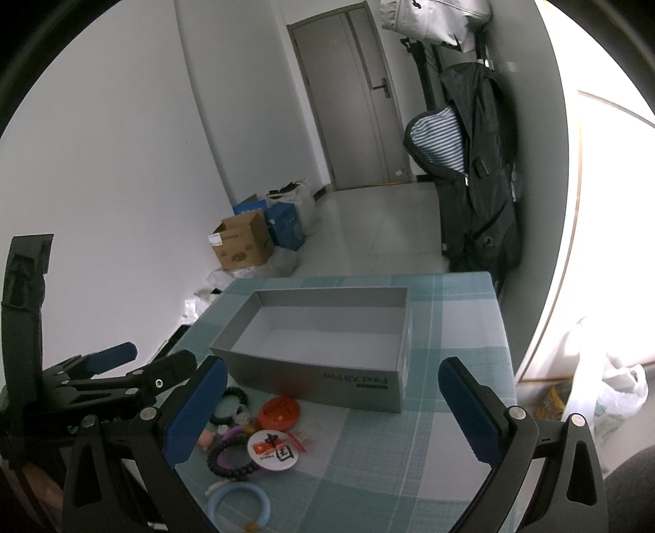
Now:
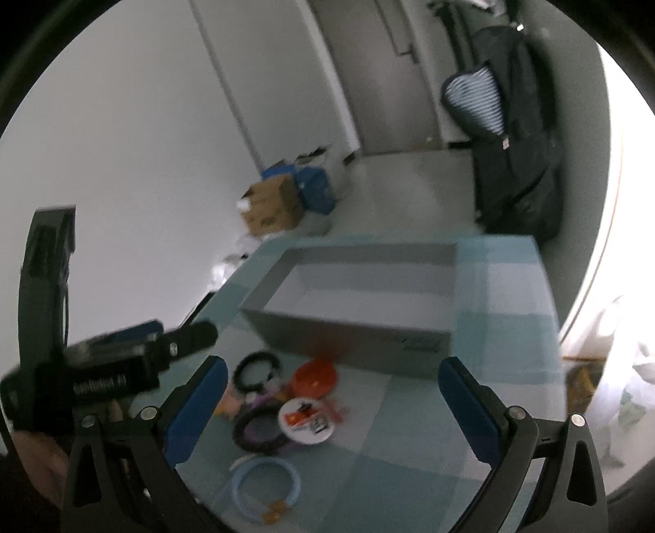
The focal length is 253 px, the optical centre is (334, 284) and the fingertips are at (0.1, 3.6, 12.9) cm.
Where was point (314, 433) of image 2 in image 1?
[280, 461]
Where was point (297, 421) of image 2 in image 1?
[264, 450]
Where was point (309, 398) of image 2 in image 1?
[275, 430]
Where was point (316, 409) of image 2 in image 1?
[282, 440]
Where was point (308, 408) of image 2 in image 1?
[274, 439]
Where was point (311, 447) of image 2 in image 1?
[278, 473]
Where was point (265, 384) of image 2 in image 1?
[234, 418]
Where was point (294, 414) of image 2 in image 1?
[262, 444]
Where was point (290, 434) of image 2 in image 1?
[259, 462]
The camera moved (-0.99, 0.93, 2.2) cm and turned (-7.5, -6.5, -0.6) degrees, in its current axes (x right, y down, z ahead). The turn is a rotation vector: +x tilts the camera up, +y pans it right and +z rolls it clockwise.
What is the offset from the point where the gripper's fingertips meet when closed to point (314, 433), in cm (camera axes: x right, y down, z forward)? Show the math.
In image 1: (280, 461)
Lens distortion: too large to triangulate
Depth by eye ≈ 15.9 cm
Right of the camera ≈ -1.4 cm
Down from the camera ≈ 10.7 cm
Offset = (right, down, depth) − fingertips = (-1.4, 10.7, 15.9) − (0.1, 3.6, 12.9) = (-1.5, 7.1, 3.0) cm
Between the fingers? no
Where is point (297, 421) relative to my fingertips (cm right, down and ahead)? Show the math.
In image 1: (264, 450)
Lens distortion: too large to triangulate
Depth by eye ≈ 16.4 cm
Right of the camera ≈ -2.7 cm
Down from the camera ≈ 9.9 cm
Offset = (right, down, depth) − fingertips = (-2.7, 9.9, 16.4) − (0.1, 3.6, 12.9) = (-2.8, 6.3, 3.5) cm
Between the fingers? no
